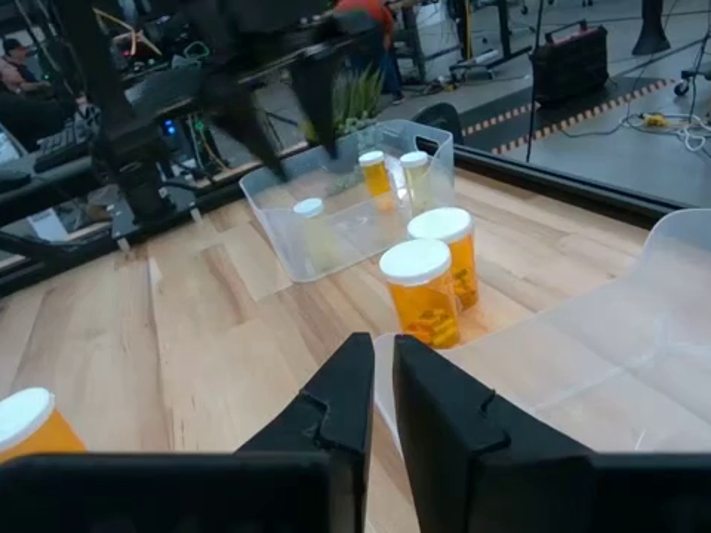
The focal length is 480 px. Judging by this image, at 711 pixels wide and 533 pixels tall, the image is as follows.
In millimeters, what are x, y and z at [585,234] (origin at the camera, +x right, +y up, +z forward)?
(187, 26, 396)

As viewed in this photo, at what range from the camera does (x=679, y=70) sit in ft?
10.754

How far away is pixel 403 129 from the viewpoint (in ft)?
1.820

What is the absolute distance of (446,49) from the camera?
436.2 cm

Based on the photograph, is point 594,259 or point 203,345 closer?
point 594,259

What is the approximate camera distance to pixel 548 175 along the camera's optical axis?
0.464 m

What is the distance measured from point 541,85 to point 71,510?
11.904 feet

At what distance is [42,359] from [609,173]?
96.61 inches

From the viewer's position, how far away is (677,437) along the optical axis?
228mm

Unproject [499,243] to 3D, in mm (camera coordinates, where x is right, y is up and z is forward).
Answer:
(123, 20, 417)

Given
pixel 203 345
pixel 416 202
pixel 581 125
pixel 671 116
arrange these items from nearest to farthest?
pixel 203 345, pixel 416 202, pixel 671 116, pixel 581 125

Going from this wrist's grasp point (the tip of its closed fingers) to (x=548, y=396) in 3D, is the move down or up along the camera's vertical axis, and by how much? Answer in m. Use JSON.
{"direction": "down", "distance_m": 0.053}

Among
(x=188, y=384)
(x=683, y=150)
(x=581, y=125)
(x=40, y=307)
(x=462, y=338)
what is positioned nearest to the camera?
(x=462, y=338)

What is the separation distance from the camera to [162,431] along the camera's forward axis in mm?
321

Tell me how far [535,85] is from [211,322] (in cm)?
332.4

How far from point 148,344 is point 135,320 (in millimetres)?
59

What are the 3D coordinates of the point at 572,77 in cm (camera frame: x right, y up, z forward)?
(146.6, 127.9, 328.5)

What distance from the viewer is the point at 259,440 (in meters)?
0.061

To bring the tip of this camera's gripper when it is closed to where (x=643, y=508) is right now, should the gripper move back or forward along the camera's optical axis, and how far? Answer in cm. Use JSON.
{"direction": "back", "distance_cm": 7.2}

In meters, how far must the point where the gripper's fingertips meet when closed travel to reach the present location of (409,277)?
0.185

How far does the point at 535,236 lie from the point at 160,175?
1.739ft

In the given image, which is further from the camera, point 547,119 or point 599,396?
point 547,119

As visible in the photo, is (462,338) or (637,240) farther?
(637,240)

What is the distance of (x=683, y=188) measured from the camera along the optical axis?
203.6 cm

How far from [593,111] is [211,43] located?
329.3cm

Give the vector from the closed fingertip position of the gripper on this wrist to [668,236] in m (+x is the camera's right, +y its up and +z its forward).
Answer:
(0.156, 0.035, 0.145)

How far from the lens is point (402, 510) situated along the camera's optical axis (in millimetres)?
231
